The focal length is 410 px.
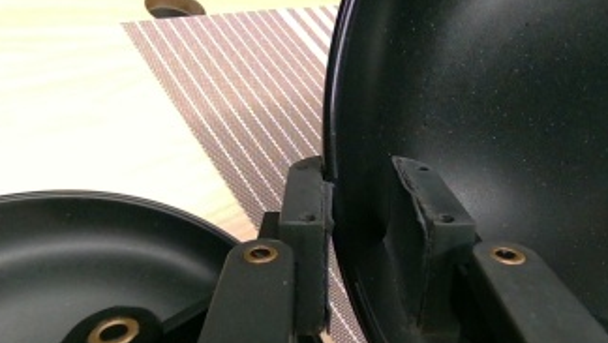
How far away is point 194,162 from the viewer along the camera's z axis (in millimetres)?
264

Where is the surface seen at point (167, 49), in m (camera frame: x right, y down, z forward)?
(-0.104, -0.093, 0.316)

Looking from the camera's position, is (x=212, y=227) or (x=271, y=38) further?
(x=271, y=38)

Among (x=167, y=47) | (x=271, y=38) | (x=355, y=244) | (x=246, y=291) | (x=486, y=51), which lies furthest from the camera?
(x=271, y=38)

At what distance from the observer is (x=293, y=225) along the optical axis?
79mm

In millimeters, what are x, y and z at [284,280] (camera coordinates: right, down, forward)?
(-3, 17, 65)

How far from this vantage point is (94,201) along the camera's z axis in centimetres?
18.8

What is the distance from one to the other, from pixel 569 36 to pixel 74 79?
0.277 metres

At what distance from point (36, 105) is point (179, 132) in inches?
3.21

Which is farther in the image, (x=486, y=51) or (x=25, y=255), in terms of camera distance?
(x=25, y=255)

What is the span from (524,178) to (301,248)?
0.382 ft

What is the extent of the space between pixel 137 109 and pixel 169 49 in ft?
0.227

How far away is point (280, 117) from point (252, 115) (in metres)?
0.022

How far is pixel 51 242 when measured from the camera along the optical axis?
186 mm

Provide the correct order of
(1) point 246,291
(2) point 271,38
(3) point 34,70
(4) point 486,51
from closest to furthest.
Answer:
(1) point 246,291 < (4) point 486,51 < (3) point 34,70 < (2) point 271,38

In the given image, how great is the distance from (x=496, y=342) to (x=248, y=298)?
0.038 meters

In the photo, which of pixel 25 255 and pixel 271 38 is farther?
pixel 271 38

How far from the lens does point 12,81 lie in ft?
0.830

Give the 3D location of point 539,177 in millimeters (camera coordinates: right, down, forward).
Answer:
(94, 2, 157)

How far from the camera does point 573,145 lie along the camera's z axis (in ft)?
0.519

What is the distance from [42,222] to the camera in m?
0.182

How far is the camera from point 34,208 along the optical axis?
0.587 ft

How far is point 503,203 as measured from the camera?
151mm
